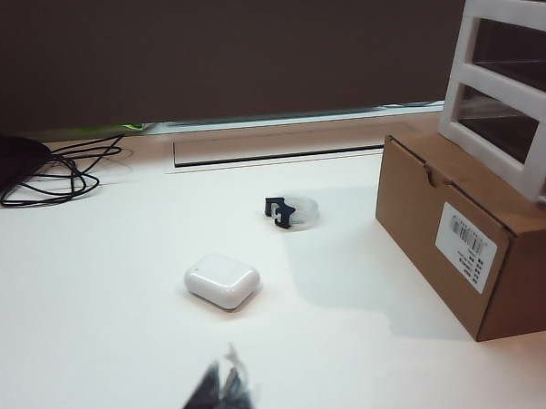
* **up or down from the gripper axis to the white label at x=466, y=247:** down
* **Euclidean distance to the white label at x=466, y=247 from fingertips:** 236 millimetres
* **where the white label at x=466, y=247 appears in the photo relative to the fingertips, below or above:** above
